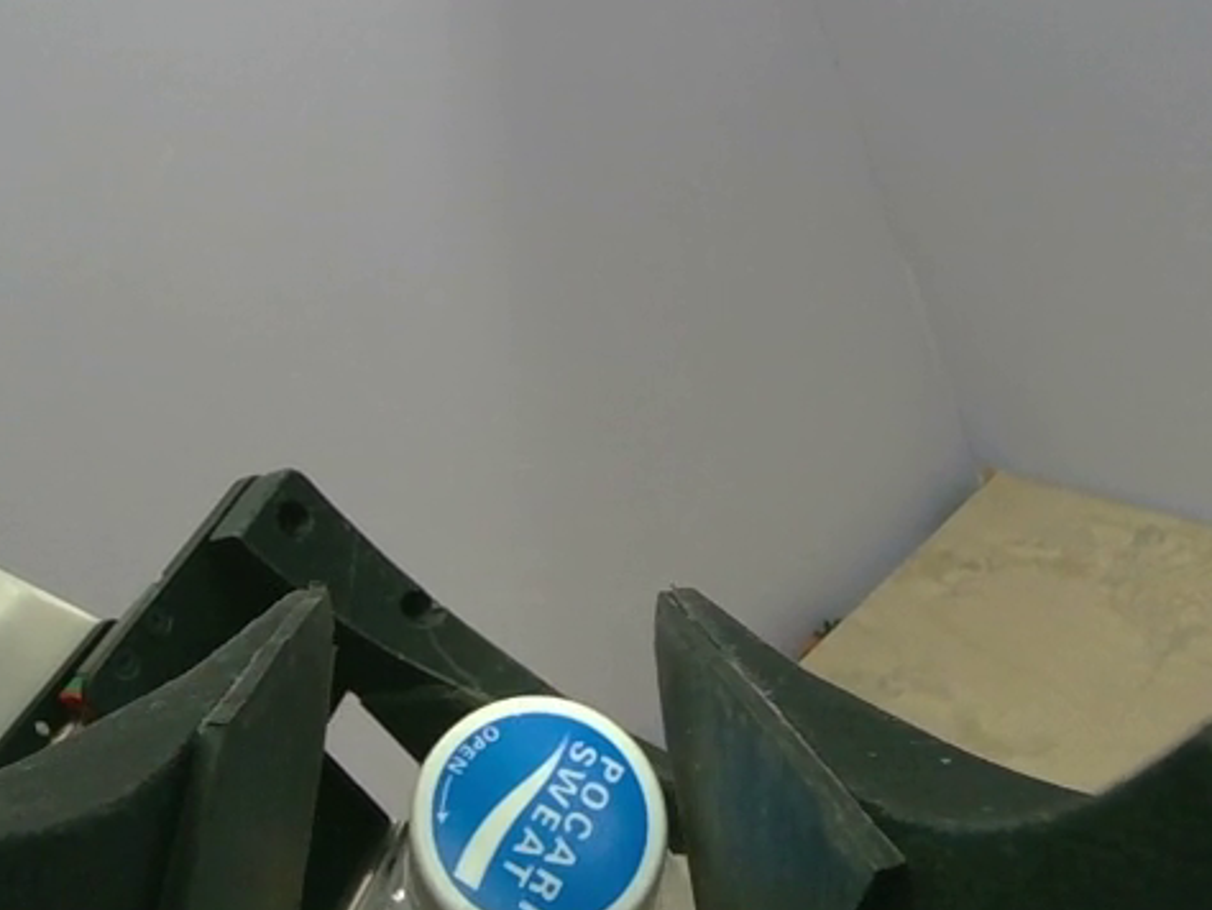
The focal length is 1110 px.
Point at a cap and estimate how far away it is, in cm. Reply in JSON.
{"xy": [540, 796], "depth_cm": 12.1}
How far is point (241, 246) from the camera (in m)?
0.67
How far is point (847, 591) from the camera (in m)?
0.93
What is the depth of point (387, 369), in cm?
72.6
